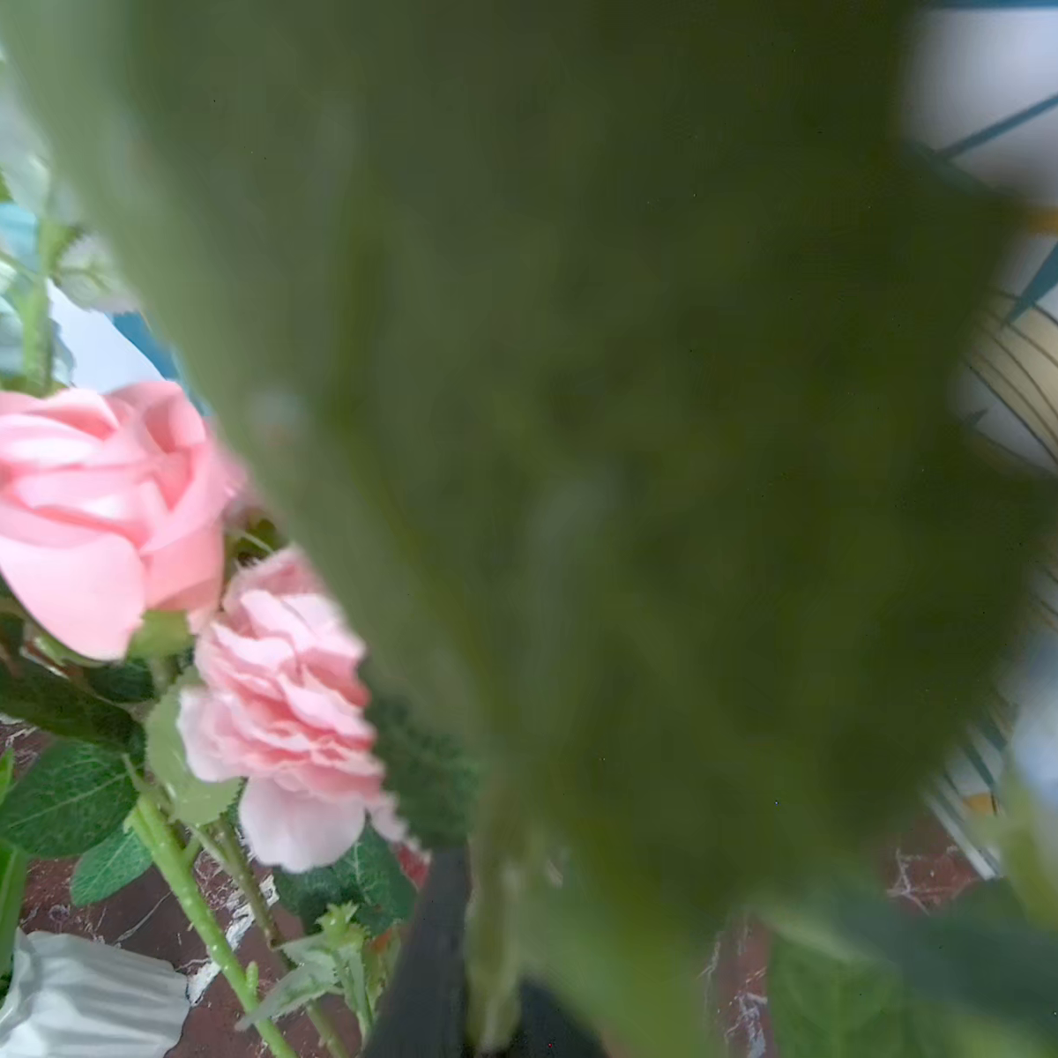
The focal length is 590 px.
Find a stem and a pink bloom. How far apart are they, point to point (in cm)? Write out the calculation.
Stem: pixel (153, 828), depth ≈ 17.4 cm
Pink bloom: pixel (89, 482), depth ≈ 11.4 cm
Offset across the image ≈ 9.3 cm
Depth offset = 17.4 - 11.4 = 6.0 cm
Distance = √(offset across the image² + depth offset²) = √(9.3² + 6.0²) = 11.1 cm
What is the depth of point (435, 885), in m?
0.08
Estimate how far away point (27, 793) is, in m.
0.14
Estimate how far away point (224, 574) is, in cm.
13.4
